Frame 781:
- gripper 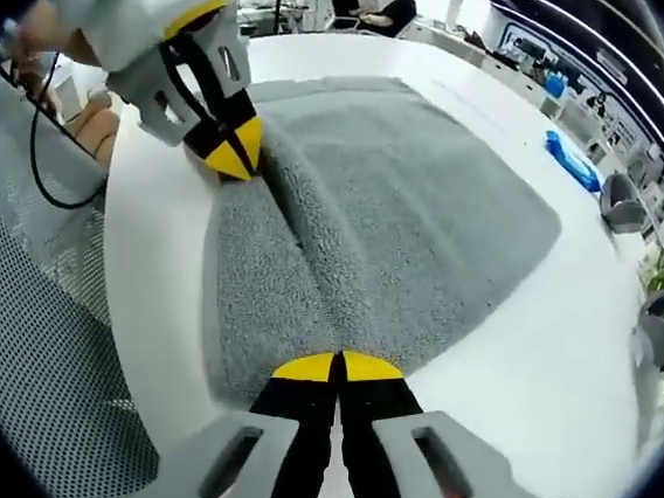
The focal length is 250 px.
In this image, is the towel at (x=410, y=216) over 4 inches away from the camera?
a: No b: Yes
b: Yes
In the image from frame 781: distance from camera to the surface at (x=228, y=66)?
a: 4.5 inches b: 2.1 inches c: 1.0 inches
a: 4.5 inches
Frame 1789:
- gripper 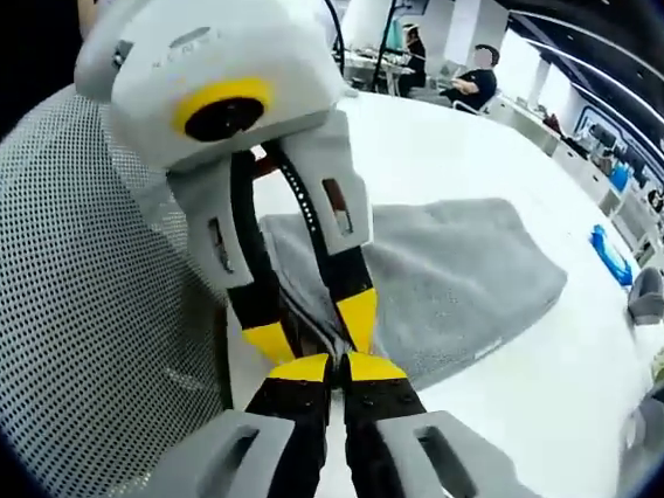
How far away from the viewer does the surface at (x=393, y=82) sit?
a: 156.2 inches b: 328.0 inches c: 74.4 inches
c: 74.4 inches
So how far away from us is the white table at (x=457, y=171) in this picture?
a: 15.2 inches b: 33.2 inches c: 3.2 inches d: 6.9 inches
a: 15.2 inches
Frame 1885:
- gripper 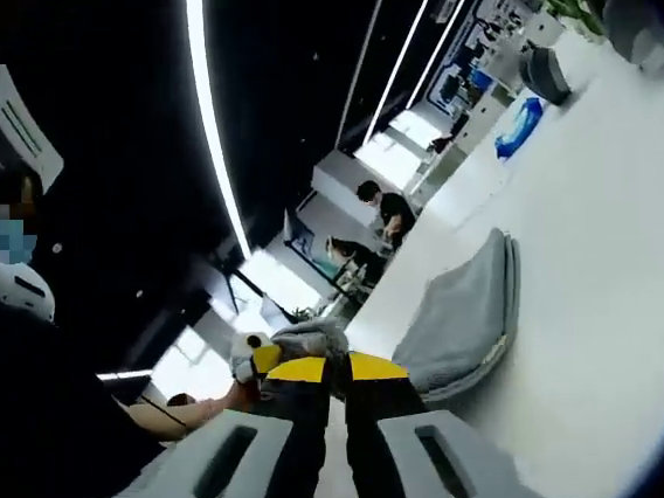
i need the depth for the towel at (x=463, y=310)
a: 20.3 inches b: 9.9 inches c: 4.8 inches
b: 9.9 inches
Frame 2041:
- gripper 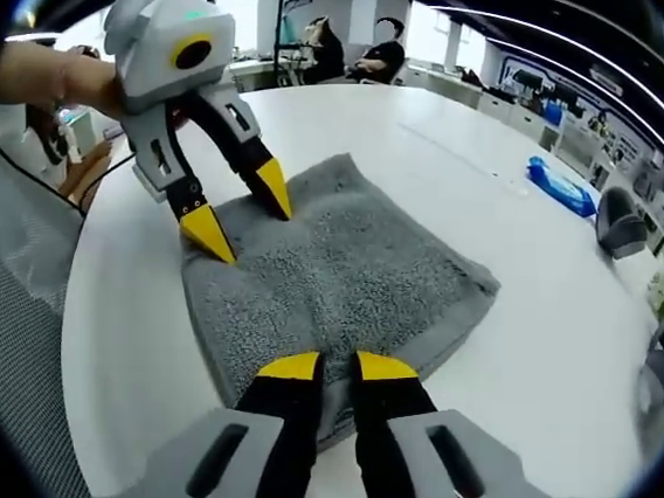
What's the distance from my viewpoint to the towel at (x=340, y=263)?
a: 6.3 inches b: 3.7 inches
a: 6.3 inches
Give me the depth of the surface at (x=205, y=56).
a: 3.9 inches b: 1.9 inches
a: 3.9 inches
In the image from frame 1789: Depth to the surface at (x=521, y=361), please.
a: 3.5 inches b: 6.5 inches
b: 6.5 inches
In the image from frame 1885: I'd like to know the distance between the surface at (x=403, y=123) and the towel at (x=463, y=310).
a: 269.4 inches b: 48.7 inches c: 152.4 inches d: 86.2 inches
a: 269.4 inches
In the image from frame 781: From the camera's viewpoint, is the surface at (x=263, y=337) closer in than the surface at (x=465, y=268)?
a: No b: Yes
b: Yes
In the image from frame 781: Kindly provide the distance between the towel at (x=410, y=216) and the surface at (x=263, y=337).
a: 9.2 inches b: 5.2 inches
b: 5.2 inches
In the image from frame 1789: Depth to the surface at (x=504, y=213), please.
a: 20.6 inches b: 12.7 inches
b: 12.7 inches
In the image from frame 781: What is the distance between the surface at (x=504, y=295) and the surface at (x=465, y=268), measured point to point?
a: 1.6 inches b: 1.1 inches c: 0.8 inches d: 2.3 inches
a: 1.6 inches
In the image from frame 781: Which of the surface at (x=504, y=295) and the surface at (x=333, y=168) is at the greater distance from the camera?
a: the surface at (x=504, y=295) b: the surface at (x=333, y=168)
b: the surface at (x=333, y=168)
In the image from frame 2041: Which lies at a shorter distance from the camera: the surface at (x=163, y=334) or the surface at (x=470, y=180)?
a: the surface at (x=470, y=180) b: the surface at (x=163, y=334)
b: the surface at (x=163, y=334)
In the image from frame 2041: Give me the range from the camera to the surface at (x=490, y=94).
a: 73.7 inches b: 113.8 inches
a: 73.7 inches
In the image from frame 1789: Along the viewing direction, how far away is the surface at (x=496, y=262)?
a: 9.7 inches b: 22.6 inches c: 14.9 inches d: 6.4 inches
a: 9.7 inches
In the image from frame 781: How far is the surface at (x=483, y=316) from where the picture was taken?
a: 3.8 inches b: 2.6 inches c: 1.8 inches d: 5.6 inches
d: 5.6 inches
